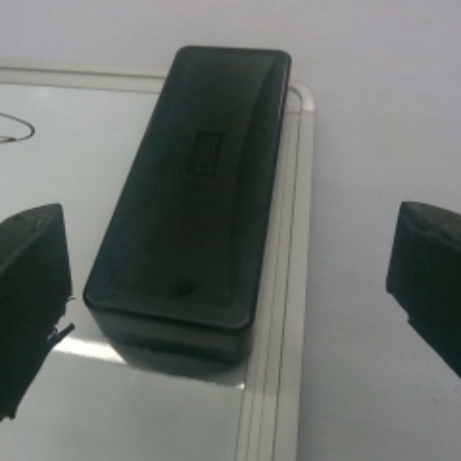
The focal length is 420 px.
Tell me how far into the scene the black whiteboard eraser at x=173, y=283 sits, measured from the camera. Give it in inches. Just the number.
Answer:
4.7
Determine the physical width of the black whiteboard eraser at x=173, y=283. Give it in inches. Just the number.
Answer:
1.9
